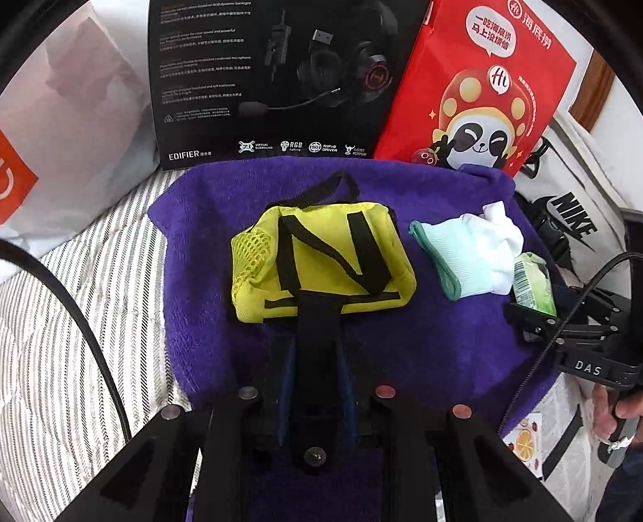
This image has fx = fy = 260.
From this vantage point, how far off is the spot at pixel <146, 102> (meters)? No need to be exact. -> 0.14
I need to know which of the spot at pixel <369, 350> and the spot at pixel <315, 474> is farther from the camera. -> spot at pixel <369, 350>
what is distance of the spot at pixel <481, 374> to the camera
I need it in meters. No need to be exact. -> 0.14
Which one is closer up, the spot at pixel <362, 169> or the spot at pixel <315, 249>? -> spot at pixel <315, 249>
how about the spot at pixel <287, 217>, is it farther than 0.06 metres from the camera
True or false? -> true
